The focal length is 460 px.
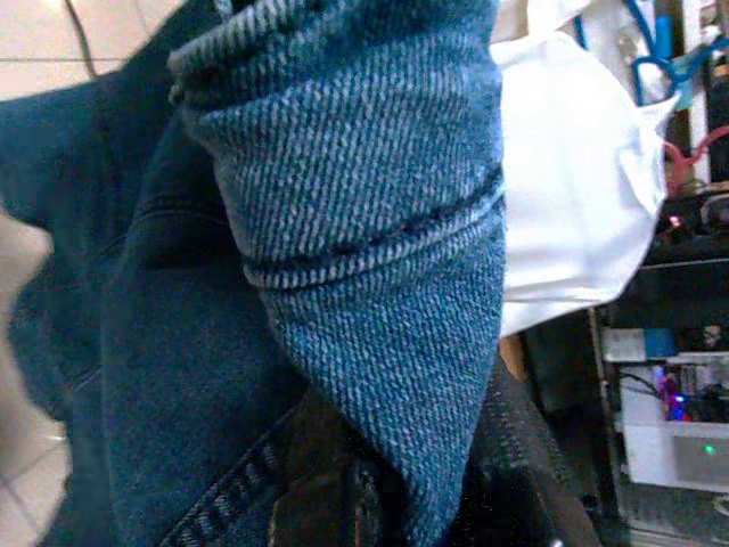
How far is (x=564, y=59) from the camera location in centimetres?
48.3

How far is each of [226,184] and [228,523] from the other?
0.065 meters

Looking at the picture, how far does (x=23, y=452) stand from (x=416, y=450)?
2.750 feet

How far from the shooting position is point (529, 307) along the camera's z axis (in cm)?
66.8

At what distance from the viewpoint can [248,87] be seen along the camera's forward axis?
0.189 feet

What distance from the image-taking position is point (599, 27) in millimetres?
512

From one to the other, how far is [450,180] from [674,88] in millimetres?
613

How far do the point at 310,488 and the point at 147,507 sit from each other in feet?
0.185

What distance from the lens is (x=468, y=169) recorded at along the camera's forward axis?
0.202 ft

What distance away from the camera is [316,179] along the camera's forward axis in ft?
0.185

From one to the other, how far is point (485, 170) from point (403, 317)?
24 mm

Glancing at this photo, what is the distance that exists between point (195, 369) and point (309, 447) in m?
0.051

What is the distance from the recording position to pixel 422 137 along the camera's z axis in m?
0.058

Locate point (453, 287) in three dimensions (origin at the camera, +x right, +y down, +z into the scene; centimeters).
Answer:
(1.2, 0.2, 6.1)

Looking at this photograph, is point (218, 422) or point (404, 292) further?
point (218, 422)

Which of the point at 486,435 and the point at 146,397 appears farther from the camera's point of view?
the point at 146,397

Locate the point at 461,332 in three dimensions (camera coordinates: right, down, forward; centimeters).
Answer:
(1.3, 0.8, 6.2)

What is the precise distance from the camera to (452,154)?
0.198ft

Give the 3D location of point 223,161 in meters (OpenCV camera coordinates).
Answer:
(-0.019, -0.014, 0.061)

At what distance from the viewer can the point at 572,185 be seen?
0.553 m

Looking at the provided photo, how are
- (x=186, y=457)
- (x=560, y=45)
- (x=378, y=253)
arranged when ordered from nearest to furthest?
(x=378, y=253) < (x=186, y=457) < (x=560, y=45)

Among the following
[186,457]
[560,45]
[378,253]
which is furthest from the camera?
[560,45]

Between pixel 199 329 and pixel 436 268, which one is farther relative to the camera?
pixel 199 329
